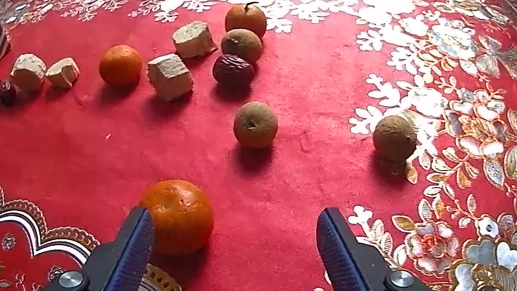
> Camera distance of the chunk @ 169,75 in inches? Reply in plain English.
Measured from the camera, the chunk @ 169,75 is 7.9 inches away.
> Give me the width of the chunk @ 169,75, please. Report lengths in inches. Reply in plain English.
The estimated width of the chunk @ 169,75 is 1.0 inches.
> What is the depth value of the tangerine @ 178,205 in inches? Reply in plain English.
The camera sees the tangerine @ 178,205 at a depth of 5.2 inches.
